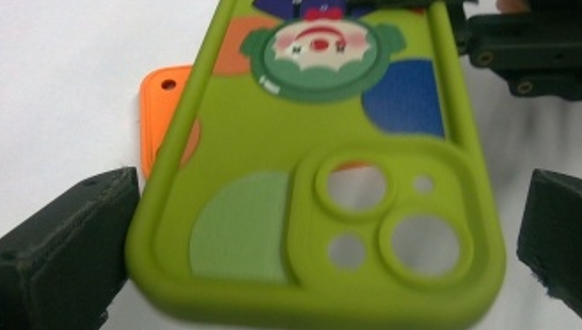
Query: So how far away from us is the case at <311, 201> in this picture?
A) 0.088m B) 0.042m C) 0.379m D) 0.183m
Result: A
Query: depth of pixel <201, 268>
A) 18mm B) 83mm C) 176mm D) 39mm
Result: B
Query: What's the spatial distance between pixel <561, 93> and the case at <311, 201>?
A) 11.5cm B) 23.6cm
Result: A
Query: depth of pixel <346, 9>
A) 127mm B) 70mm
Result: A
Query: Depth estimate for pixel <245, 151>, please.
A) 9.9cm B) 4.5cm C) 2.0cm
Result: A
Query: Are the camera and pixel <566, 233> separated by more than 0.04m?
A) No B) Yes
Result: B
